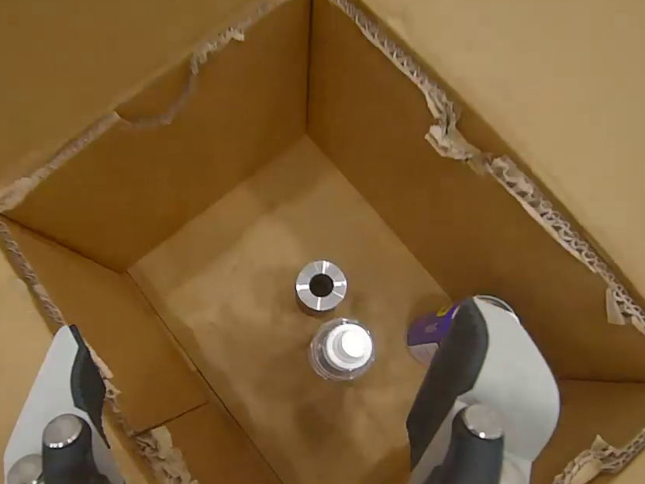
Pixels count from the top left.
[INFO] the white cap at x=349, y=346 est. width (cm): 2.8
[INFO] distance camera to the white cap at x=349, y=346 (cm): 21.2
